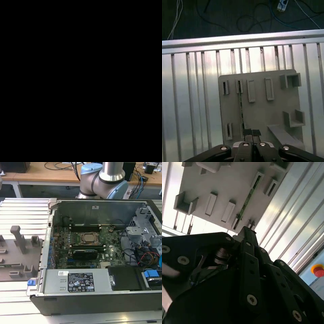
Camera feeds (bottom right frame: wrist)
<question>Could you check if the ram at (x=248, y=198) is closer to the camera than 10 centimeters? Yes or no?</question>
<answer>no</answer>
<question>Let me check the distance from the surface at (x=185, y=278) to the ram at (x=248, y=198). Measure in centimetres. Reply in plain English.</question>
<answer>The distance is about 27.8 centimeters.</answer>
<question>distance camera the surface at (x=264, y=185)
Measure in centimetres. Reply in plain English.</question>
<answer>I'd say 30.2 centimeters.</answer>
